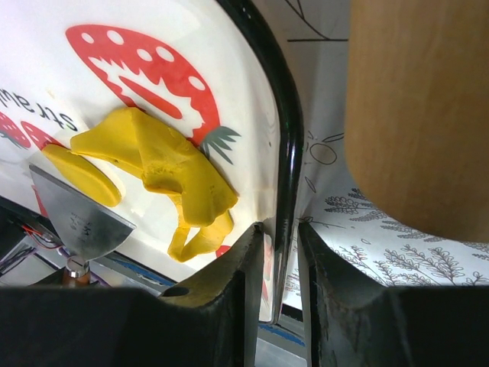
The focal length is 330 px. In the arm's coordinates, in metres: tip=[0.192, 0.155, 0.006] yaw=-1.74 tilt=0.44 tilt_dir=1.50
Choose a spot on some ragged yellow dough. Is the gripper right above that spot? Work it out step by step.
Ragged yellow dough: pixel (80, 172)
Going straight down, the gripper lands at: (280, 227)
Error right in the image ≈ -0.131 m
Error up in the image ≈ -0.019 m (measured in the arm's xy plane; from this camera angle, the point appears above the landing spot)
Image right, in the arm's axes = (cos(yaw), sin(yaw)) = (cos(-1.74), sin(-1.74)) = (-0.168, -0.986)
Image up, in the arm's axes = (-sin(yaw), cos(yaw)) = (0.986, -0.168)
Move = error right × image right + error up × image up = -0.131 × (-0.168, -0.986) + (-0.019) × (0.986, -0.168) = (0.003, 0.132) m
New position = tip + move = (0.192, 0.155) + (0.003, 0.132) = (0.195, 0.287) m
Distance to move = √(0.003² + 0.132²) = 0.132 m
Lined up (within 0.02 m)? 0.132 ≥ 0.02, so no
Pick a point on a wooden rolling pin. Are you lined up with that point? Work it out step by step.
Wooden rolling pin: pixel (474, 118)
Going straight down, the gripper lands at: (280, 227)
Error right in the image ≈ 0.041 m
Error up in the image ≈ 0.106 m
Image right, in the arm's axes = (cos(yaw), sin(yaw)) = (cos(-1.74), sin(-1.74)) = (-0.168, -0.986)
Image up, in the arm's axes = (-sin(yaw), cos(yaw)) = (0.986, -0.168)
Move = error right × image right + error up × image up = 0.041 × (-0.168, -0.986) + 0.106 × (0.986, -0.168) = (0.098, -0.058) m
New position = tip + move = (0.192, 0.155) + (0.098, -0.058) = (0.290, 0.097) m
Distance to move = √(0.098² + (-0.058)²) = 0.114 m
Lined up (within 0.02 m)? 0.114 ≥ 0.02, so no
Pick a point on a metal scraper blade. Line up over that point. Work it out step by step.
Metal scraper blade: pixel (92, 228)
Going straight down, the gripper lands at: (280, 227)
Error right in the image ≈ -0.174 m
Error up in the image ≈ -0.110 m
Image right, in the arm's axes = (cos(yaw), sin(yaw)) = (cos(-1.74), sin(-1.74)) = (-0.168, -0.986)
Image up, in the arm's axes = (-sin(yaw), cos(yaw)) = (0.986, -0.168)
Move = error right × image right + error up × image up = -0.174 × (-0.168, -0.986) + (-0.110) × (0.986, -0.168) = (-0.079, 0.190) m
New position = tip + move = (0.192, 0.155) + (-0.079, 0.190) = (0.113, 0.345) m
Distance to move = √((-0.079)² + 0.190²) = 0.206 m
Lined up before the move (within 0.02 m)? 0.206 ≥ 0.02, so no
